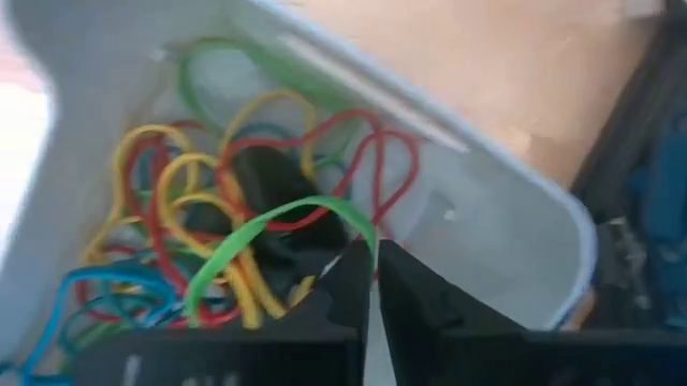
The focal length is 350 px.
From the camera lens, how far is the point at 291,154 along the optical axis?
0.133 metres

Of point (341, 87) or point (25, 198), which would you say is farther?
point (341, 87)

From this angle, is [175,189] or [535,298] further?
[175,189]

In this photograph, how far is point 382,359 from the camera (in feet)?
0.508

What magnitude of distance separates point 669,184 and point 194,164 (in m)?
0.192

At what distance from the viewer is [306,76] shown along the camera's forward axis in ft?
0.448

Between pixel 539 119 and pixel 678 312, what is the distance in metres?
0.090

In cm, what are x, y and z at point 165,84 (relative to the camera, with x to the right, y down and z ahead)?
(-6.7, -4.1, 13.3)

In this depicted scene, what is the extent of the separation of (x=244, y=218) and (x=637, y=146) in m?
0.166

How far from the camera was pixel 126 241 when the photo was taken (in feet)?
0.484

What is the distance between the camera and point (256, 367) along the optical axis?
0.034 metres

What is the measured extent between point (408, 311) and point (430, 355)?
0.040ft

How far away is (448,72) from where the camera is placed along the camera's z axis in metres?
0.147

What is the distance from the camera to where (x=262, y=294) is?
11.6 centimetres

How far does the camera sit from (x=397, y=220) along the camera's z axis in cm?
16.5

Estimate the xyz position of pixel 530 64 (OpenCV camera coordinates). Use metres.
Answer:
(0.082, -0.055, 0.150)

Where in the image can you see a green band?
(228,249)

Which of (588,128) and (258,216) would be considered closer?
(258,216)
